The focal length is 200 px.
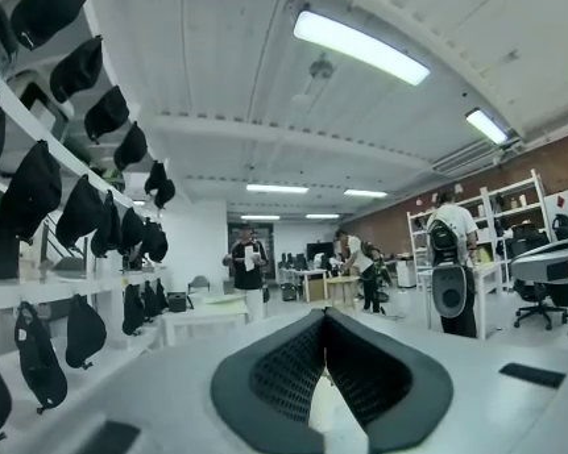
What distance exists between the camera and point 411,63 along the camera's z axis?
106.2cm

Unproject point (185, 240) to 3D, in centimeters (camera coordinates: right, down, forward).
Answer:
(-242.0, 34.0, 476.0)

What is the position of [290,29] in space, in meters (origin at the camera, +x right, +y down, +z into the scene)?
(-0.012, -1.613, 1.201)

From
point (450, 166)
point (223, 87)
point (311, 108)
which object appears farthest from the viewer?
point (450, 166)

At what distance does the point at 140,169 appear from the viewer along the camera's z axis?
1.409 meters

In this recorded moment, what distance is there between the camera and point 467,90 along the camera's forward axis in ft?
4.749

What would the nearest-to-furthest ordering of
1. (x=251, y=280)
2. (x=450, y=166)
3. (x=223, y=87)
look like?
1. (x=223, y=87)
2. (x=251, y=280)
3. (x=450, y=166)

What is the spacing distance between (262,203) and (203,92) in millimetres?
3475

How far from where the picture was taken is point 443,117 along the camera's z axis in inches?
79.60

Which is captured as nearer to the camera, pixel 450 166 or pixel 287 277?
pixel 450 166

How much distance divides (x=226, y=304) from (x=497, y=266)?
2628mm

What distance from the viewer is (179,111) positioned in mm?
2175

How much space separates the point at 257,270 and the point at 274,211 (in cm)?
263.7

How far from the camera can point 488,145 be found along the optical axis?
7.527 ft

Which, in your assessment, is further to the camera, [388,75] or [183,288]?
[183,288]

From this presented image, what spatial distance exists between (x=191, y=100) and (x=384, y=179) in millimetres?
4144

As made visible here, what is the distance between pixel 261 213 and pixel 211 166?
5.926ft

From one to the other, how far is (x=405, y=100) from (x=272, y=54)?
5.450 feet

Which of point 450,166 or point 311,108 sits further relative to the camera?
point 450,166

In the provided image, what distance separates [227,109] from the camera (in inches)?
87.47

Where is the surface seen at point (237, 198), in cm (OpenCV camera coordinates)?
(-119.4, -73.4, 510.1)

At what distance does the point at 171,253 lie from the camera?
4.643 meters

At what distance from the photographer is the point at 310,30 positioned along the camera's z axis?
949mm
